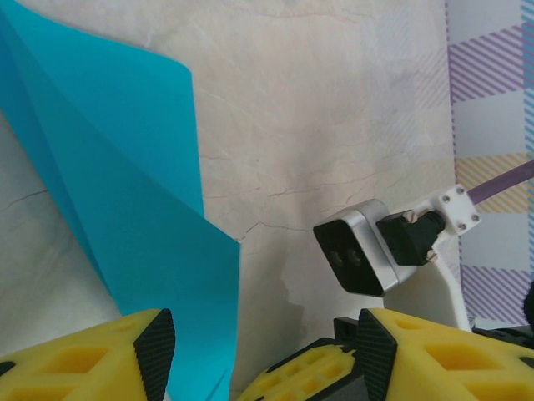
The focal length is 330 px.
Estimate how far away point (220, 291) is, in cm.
14.4
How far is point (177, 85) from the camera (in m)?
0.133
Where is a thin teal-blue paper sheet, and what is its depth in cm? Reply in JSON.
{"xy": [98, 110], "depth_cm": 11.0}
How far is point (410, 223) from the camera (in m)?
0.138
